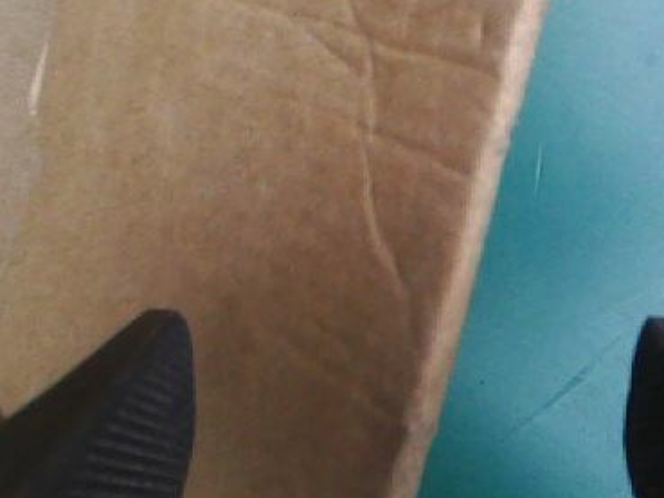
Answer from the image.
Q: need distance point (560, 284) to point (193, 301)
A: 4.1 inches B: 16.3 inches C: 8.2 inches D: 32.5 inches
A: A: 4.1 inches
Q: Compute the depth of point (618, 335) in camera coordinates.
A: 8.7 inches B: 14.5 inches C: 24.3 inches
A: A: 8.7 inches
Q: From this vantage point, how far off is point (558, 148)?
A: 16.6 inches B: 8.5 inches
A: B: 8.5 inches
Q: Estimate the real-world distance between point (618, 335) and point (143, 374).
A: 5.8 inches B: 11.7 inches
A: A: 5.8 inches
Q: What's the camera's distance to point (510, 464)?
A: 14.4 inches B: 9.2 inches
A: B: 9.2 inches
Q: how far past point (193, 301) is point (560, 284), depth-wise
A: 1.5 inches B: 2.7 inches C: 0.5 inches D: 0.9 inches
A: B: 2.7 inches
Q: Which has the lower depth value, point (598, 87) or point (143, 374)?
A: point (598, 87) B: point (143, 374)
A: B: point (143, 374)
